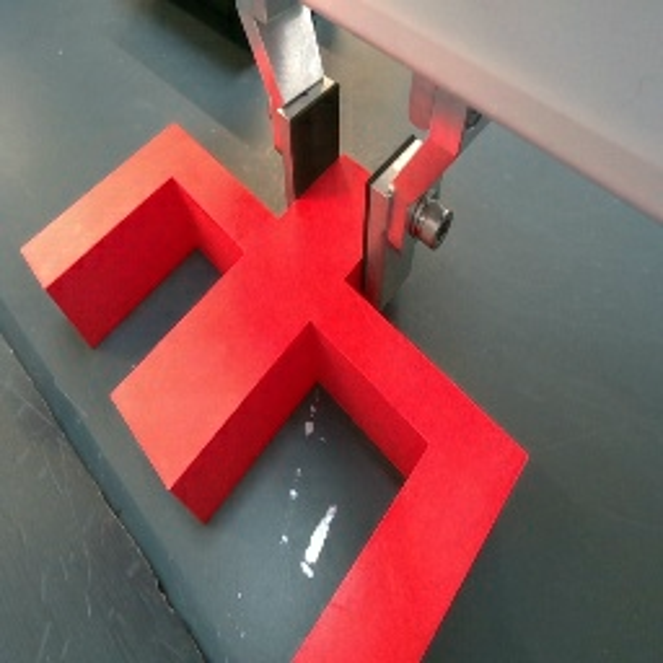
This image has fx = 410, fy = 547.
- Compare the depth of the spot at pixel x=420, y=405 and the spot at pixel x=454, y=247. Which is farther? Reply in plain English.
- Between the spot at pixel x=420, y=405 and the spot at pixel x=454, y=247, the object deeper in the scene is the spot at pixel x=454, y=247.
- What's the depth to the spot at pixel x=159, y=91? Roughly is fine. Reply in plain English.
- The distance from the camera to the spot at pixel x=159, y=91 is 23 cm.
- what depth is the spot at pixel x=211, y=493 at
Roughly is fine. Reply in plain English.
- The range from the camera to the spot at pixel x=211, y=493 is 13 cm.
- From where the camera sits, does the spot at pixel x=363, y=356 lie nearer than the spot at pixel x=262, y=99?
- yes
